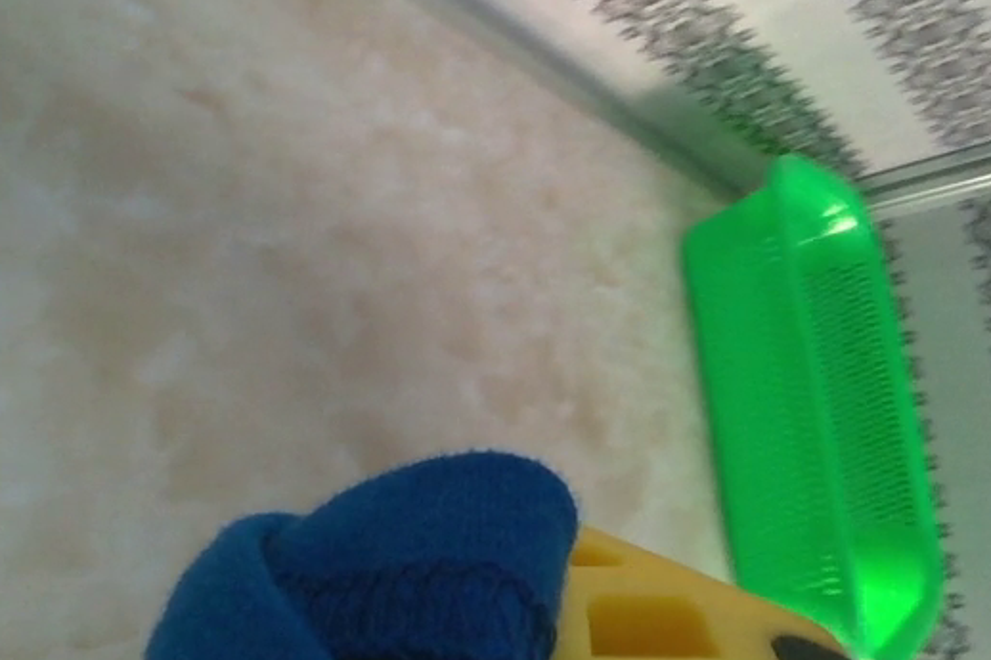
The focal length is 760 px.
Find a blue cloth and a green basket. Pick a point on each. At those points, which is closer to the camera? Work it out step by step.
Blue cloth: pixel (395, 611), depth ≈ 6.3 cm
Green basket: pixel (808, 385), depth ≈ 49.8 cm
Comparison: 6.3 < 49.8
Answer: blue cloth
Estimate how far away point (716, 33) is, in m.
0.532
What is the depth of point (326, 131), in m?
0.346
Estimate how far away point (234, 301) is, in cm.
29.3
